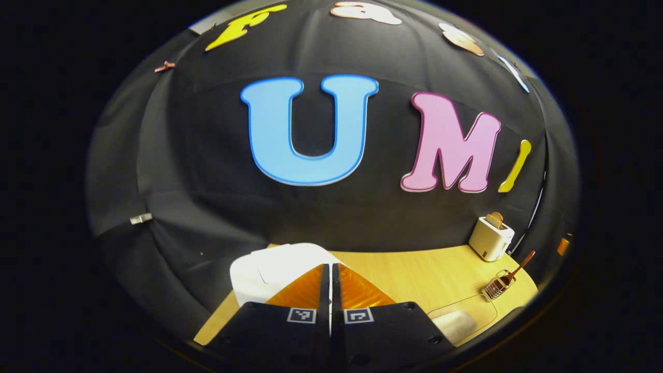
<question>Which lies at a shorter distance from the camera: point (337, 250) or point (341, 306)?</question>
<answer>point (341, 306)</answer>
<question>Which lies at a shorter distance from the camera: point (349, 117) or point (272, 226)?</question>
<answer>point (349, 117)</answer>
<question>Which lies at a shorter distance from the camera: point (232, 244) or point (395, 152)?</question>
<answer>point (395, 152)</answer>
<question>camera to point (326, 291) distance pls
Measure in centimetres. A rough figure will do. Leave out the unit.</question>
<answer>9</answer>
<question>For the log: distance between point (349, 117) and point (272, 226)? Measure in centimetres. A rough figure will do. Leave out the unit.</question>
<answer>45</answer>
